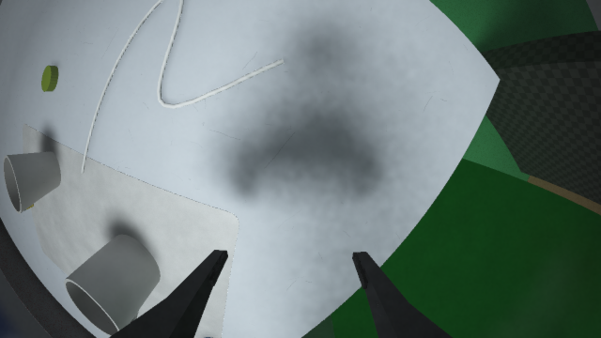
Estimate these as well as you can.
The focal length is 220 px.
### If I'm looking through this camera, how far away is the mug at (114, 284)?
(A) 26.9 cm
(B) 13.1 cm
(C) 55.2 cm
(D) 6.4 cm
B

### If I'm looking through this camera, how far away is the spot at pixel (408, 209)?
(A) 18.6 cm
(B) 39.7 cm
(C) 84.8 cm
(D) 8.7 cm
A

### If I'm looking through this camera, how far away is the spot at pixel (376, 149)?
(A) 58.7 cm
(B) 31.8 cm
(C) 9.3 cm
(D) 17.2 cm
D

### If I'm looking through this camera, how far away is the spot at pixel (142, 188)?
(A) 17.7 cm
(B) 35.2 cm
A

